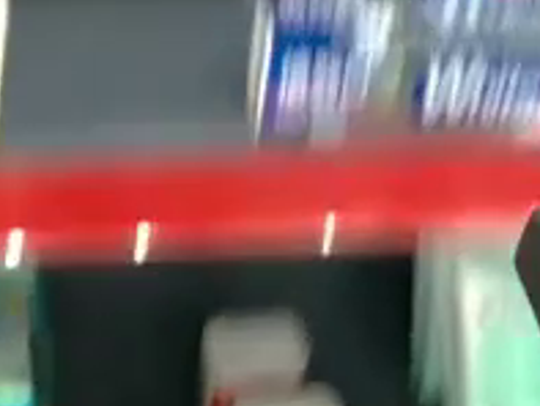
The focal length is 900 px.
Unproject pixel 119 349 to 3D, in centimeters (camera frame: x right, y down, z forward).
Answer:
(-13.3, 13.1, 78.0)

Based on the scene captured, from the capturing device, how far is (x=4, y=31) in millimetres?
441

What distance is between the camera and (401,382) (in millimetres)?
821

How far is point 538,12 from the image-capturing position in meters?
0.411

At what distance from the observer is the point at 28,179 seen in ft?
1.231

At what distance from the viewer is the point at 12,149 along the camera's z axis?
1.245ft

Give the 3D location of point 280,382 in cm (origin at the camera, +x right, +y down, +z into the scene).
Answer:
(0.8, 14.5, 72.0)

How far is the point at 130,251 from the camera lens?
0.399 metres

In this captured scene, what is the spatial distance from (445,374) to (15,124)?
0.498 meters

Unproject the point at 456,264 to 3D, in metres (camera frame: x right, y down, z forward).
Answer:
(0.148, 0.052, 0.757)

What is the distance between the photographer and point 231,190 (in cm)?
40.0

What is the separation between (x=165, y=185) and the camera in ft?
1.286

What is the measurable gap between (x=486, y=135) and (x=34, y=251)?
208mm

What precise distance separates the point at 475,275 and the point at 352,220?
0.363 metres

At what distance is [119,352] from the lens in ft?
2.559

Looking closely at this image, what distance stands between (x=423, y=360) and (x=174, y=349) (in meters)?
0.218
